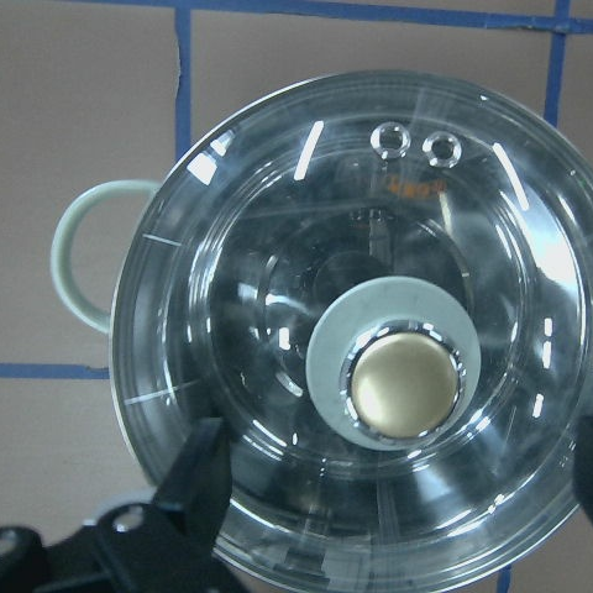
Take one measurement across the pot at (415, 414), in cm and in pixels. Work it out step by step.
True size ≈ 23.3 cm
Edge pixels: (259, 100), (494, 569)
Apparent size = sqrt((494 - 259)^2 + (569 - 100)^2) = 525 px
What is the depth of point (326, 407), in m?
0.22
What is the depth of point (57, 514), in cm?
39.6
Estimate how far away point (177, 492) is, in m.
0.11
